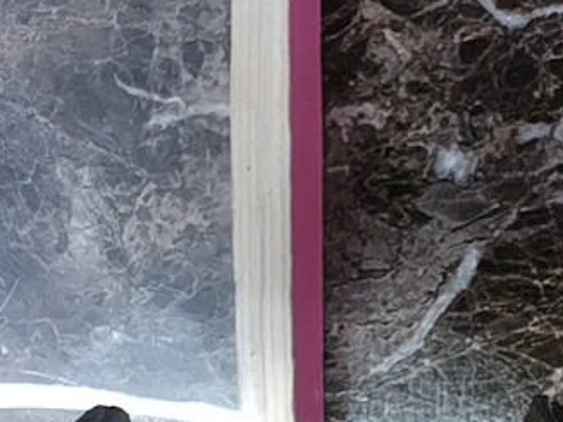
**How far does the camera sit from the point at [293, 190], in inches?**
Looks like 5.3 inches.

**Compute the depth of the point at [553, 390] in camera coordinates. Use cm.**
Around 12.5 centimeters.

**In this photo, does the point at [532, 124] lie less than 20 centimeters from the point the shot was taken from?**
yes

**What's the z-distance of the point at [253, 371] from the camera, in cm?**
About 14.5 centimeters from the camera.

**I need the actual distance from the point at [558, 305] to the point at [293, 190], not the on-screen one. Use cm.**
My estimate is 6.7 centimeters.

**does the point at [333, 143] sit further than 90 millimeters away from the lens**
yes

